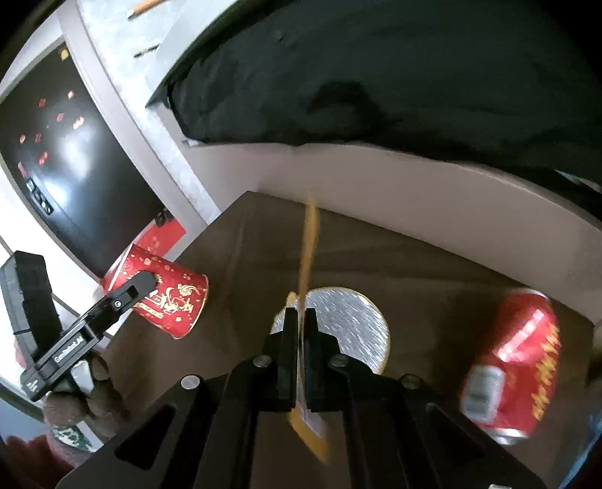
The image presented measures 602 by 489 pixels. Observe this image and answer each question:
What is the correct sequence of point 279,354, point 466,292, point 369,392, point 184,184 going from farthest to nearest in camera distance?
point 184,184 → point 466,292 → point 279,354 → point 369,392

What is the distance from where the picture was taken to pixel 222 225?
0.378 m

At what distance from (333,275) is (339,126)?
15.0 cm

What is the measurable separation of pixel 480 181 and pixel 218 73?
1.046 feet

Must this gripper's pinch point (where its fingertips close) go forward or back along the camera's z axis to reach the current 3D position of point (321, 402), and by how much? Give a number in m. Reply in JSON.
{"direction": "back", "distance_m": 0.065}

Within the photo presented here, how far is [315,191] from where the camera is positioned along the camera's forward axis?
0.322 metres

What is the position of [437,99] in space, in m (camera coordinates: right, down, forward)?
(0.094, -0.105, 0.110)

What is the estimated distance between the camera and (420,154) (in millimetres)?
168

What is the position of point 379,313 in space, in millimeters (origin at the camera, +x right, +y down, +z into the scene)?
(69, 50, 186)

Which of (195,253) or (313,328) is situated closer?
(313,328)

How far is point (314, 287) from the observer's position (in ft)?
0.788

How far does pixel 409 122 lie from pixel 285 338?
16.9 centimetres

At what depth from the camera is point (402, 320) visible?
18.5 cm

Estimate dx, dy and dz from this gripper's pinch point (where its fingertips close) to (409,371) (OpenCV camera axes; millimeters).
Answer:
(88, 58, 26)

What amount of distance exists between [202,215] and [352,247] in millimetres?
612

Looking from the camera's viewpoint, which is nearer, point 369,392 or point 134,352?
point 369,392

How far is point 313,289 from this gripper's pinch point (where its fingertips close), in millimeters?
111

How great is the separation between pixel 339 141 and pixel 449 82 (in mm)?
143

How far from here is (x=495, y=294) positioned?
6.28 inches

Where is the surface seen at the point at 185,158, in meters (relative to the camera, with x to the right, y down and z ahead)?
(-0.344, -0.290, 0.596)

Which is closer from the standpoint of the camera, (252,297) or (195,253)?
(252,297)

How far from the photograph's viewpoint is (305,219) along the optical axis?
0.317 meters

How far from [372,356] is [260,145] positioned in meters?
0.314

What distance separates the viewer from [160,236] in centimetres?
152.0

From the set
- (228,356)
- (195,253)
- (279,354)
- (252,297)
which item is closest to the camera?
(279,354)

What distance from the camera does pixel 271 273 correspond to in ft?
0.893

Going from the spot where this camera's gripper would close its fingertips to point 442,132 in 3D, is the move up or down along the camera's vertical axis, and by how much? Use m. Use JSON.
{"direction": "up", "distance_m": 0.126}
